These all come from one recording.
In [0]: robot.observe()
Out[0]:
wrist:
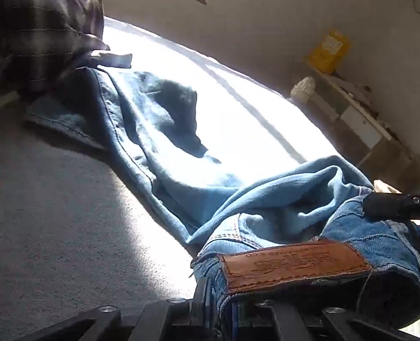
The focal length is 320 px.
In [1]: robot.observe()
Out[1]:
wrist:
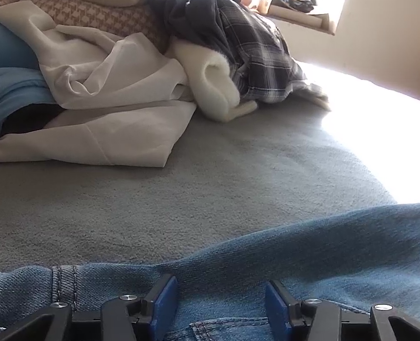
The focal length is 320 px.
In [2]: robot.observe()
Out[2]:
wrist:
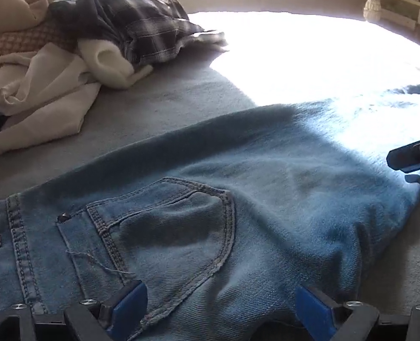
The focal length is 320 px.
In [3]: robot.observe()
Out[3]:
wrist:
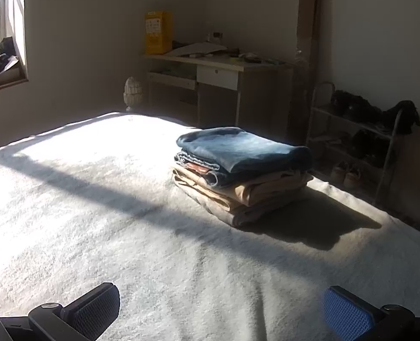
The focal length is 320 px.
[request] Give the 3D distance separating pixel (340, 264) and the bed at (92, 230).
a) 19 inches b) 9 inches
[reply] a
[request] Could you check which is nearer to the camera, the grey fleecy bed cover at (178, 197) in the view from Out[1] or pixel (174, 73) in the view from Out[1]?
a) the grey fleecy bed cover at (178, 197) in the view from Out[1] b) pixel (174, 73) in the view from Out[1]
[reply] a
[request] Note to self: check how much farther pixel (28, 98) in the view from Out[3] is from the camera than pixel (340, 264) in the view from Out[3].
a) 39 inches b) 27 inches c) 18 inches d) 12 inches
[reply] a
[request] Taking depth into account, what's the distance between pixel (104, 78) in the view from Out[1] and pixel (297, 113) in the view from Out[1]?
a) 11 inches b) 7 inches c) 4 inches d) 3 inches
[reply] a
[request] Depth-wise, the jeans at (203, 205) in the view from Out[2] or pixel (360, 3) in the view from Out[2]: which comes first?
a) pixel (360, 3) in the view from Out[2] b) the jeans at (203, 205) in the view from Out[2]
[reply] b
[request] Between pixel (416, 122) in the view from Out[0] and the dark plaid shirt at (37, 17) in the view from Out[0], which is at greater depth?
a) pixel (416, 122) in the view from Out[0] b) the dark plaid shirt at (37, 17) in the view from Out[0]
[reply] a
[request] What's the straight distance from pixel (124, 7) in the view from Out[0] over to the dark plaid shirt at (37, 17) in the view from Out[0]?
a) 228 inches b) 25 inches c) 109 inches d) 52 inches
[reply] d
